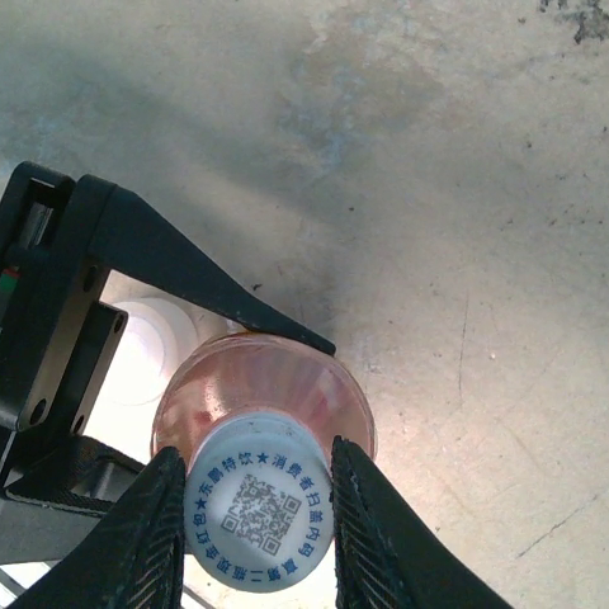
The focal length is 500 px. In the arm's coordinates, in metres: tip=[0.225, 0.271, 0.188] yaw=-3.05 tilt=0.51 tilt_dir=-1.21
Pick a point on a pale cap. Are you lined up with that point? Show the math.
Pale cap: pixel (259, 508)
Spot straight below the gripper: (260, 471)
Error right in the picture ~ 0.001 m
Error up in the picture ~ -0.004 m
Picture right, in the arm's axes = (cos(yaw), sin(yaw)) = (cos(-3.05), sin(-3.05)) = (-0.996, -0.091)
Picture up, in the arm's axes = (-sin(yaw), cos(yaw)) = (0.091, -0.996)
Move = error right * picture right + error up * picture up = 0.001 * (-0.996, -0.091) + (-0.004) * (0.091, -0.996) = (-0.001, 0.004) m
Goal = tip + move = (0.225, 0.271) + (-0.001, 0.004) = (0.224, 0.275) m
Distance to move = sqrt((-0.001)**2 + 0.004**2) = 0.004 m
Lined up (within 0.02 m)? 0.004 < 0.02, so yes
